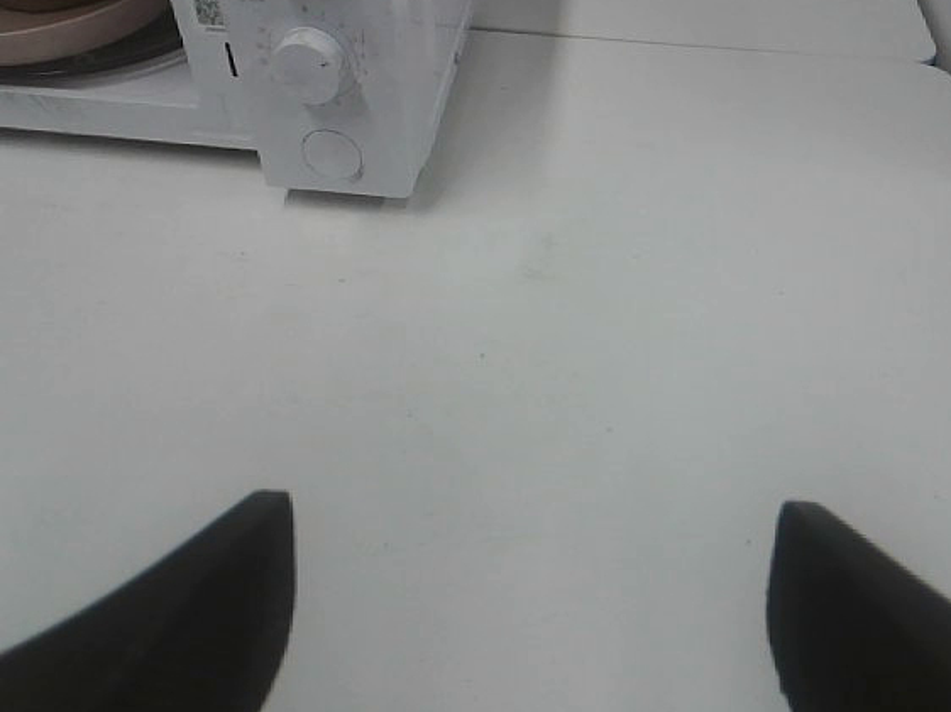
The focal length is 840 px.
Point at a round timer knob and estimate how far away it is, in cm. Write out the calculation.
Location: (310, 63)
Endpoints: (288, 92), (336, 39)
Size in the image = √((336 − 288)² + (92 − 39)²) = 72 px
Actual size ≈ 3.9 cm
Depth = focal length × actual size ÷ size in the image = 840 × 3.9 ÷ 72 = 45.5 cm
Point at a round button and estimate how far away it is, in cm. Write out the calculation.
Location: (332, 154)
Endpoints: (303, 155), (361, 155)
Size in the image = 361 − 303 = 58 px
Actual size ≈ 3.5 cm
Depth = focal length × actual size ÷ size in the image = 840 × 3.5 ÷ 58 = 50.7 cm
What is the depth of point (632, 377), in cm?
44.7
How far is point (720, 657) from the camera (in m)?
0.35
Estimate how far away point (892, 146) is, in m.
0.60
